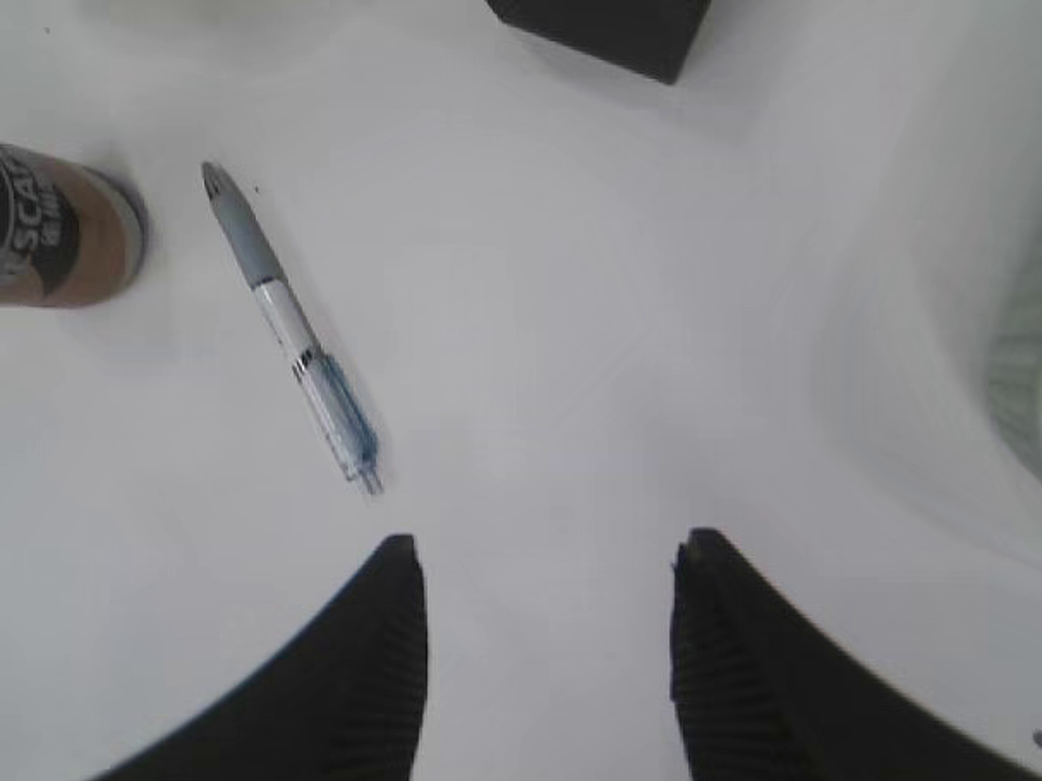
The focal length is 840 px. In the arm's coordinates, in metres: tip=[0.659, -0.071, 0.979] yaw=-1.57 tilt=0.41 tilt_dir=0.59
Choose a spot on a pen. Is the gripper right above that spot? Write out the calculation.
Pen: at (340, 419)
Spot straight below the gripper: (658, 402)
Offset right in the image ≈ -0.120 m
Offset up in the image ≈ -0.008 m
Image right, in the arm's axes = (cos(yaw), sin(yaw)) = (cos(-1.57), sin(-1.57)) = (0.001, -1.000)
Image up, in the arm's axes = (-sin(yaw), cos(yaw)) = (1.000, 0.001)
Move = offset right × image right + offset up × image up = -0.120 × (0.001, -1.000) + (-0.008) × (1.000, 0.001) = (-0.008, 0.120) m
New position = tip + move = (0.659, -0.071) + (-0.008, 0.120) = (0.651, 0.049) m
Distance to move = √((-0.008)² + 0.120²) = 0.120 m
Lined up (within 0.02 m)? 0.120 ≥ 0.02, so no
